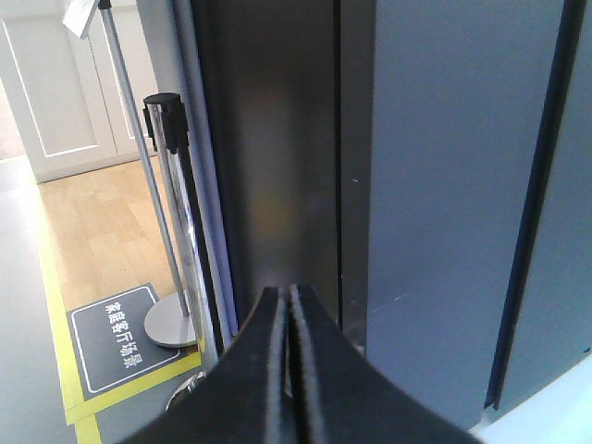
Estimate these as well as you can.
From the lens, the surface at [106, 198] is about 2.50 meters away.
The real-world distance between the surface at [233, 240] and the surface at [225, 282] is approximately 0.18 meters.
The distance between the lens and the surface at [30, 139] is 2.64 meters.
